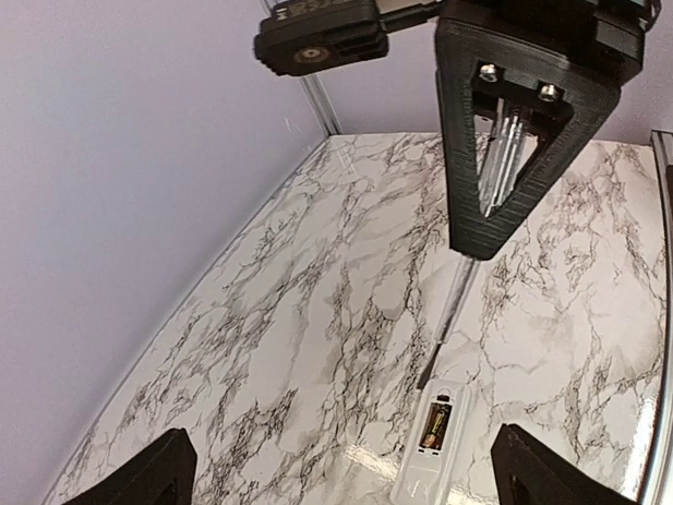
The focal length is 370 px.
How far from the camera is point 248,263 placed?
24.86 inches

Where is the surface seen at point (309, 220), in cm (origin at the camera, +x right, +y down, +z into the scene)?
(-4.8, -5.6, 65.0)

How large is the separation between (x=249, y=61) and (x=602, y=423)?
0.830 metres

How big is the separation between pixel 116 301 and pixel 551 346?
0.643 meters

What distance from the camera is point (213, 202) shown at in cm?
68.7

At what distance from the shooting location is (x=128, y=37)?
48.8cm

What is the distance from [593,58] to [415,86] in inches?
26.83

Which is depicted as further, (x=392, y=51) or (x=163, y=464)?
(x=392, y=51)

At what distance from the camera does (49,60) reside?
1.299 feet

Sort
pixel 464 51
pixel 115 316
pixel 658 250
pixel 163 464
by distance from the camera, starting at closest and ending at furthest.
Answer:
pixel 163 464 < pixel 464 51 < pixel 658 250 < pixel 115 316

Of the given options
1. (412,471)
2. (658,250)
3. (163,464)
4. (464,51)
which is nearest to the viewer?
(163,464)

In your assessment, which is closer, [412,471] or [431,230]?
[412,471]

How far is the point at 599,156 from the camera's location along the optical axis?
479 mm

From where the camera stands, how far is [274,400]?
1.365 ft

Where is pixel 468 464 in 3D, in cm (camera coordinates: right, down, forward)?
(12.1, 19.3, 28.5)

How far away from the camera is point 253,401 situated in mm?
426

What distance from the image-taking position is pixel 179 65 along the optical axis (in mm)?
576

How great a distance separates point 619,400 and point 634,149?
432 mm

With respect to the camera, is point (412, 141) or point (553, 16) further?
point (412, 141)

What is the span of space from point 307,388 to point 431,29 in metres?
0.633

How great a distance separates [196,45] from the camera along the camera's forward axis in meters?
0.593

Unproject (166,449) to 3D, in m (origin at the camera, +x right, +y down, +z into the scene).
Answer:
(-0.043, 0.049, 0.077)

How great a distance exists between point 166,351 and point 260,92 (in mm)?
551
